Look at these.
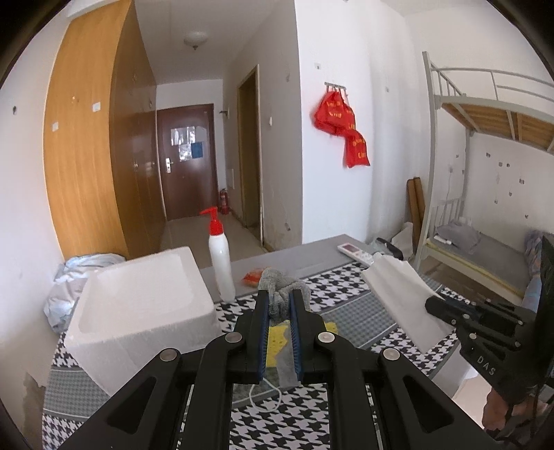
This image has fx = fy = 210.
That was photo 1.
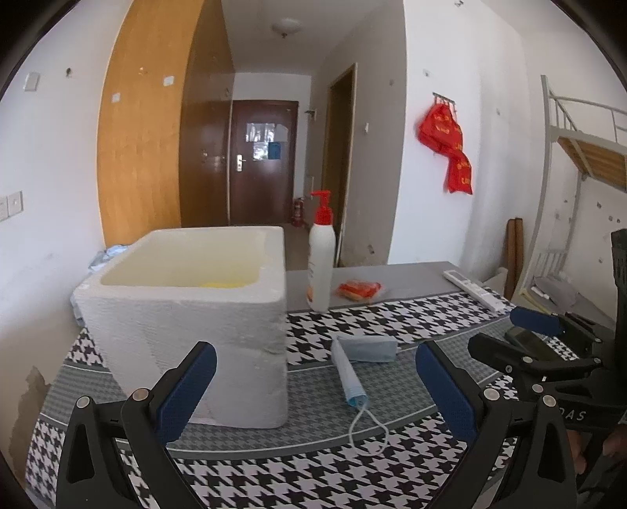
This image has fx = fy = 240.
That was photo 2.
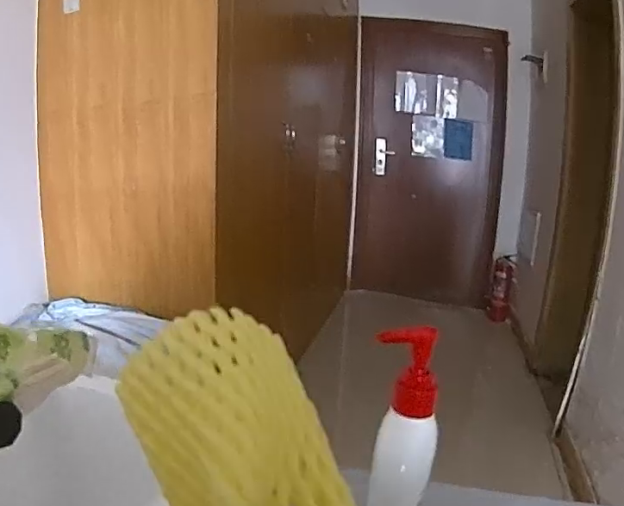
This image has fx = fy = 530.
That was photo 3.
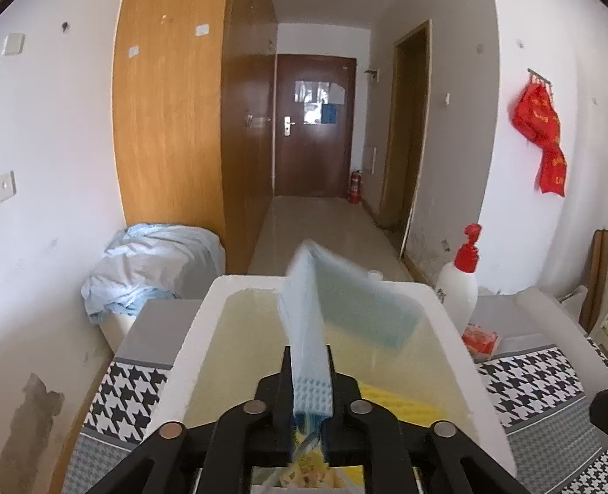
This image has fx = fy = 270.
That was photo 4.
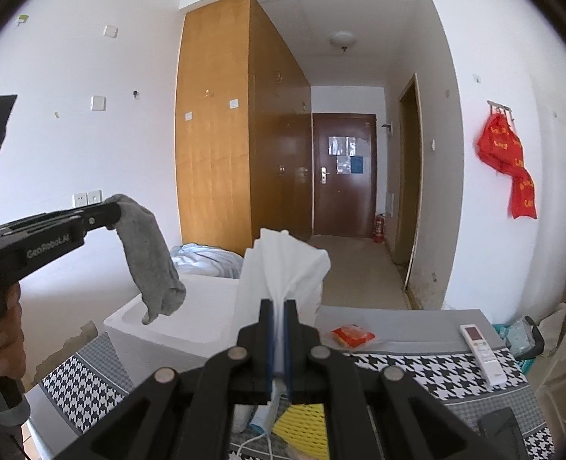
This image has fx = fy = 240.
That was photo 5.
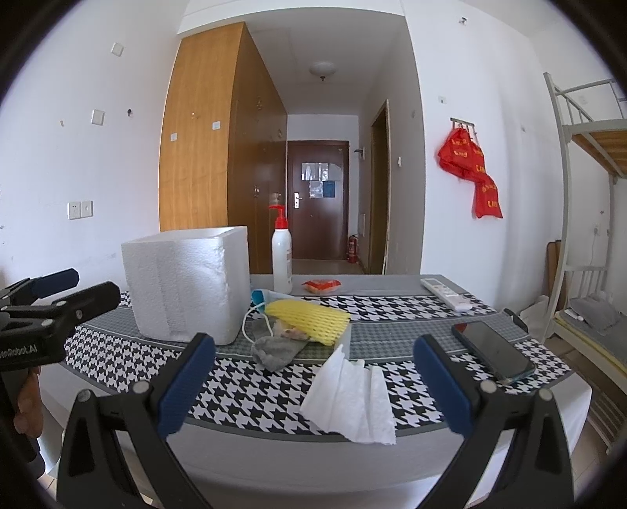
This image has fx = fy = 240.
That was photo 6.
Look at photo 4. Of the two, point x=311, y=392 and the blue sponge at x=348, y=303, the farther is the blue sponge at x=348, y=303.
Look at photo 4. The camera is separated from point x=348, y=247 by 240.0cm.
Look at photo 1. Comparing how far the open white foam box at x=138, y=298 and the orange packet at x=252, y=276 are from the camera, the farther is the orange packet.
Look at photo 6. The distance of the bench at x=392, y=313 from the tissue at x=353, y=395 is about 24.5cm.
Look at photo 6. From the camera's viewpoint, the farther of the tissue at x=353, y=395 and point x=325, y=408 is the tissue at x=353, y=395.
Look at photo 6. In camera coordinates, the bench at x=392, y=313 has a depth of 44.7cm.
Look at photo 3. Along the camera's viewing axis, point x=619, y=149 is 173.1cm out.
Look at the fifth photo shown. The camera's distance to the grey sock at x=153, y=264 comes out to 21.4cm.
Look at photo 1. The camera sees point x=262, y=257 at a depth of 62.3cm.
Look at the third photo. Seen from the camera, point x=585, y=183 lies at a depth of 241.1cm.
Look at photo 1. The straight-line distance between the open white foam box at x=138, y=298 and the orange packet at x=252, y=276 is 31.3cm.
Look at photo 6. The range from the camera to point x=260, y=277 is 67.2cm.
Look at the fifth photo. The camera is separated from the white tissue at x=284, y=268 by 15.4cm.
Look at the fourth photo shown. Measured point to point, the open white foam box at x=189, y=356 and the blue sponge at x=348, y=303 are 9.8cm apart.
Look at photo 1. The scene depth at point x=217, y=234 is 39.5cm.
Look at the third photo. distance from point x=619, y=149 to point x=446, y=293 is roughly 219.4cm
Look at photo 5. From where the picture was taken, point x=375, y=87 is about 317.3cm away.
